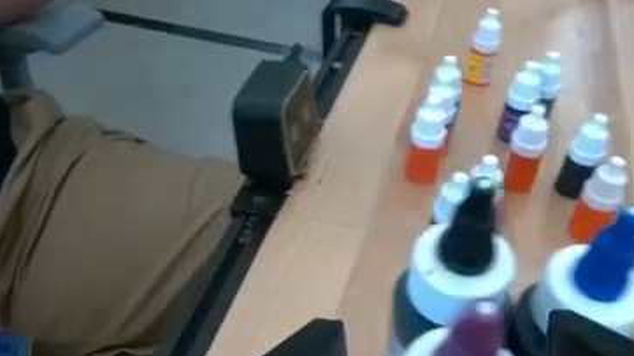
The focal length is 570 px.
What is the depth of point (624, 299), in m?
0.142
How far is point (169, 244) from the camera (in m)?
0.537
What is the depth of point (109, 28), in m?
1.871
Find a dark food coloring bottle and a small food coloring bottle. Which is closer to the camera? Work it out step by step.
Dark food coloring bottle: at (589, 149), depth ≈ 28.9 cm
Small food coloring bottle: at (487, 37), depth ≈ 35.9 cm
Depths: 28.9 < 35.9
Answer: dark food coloring bottle
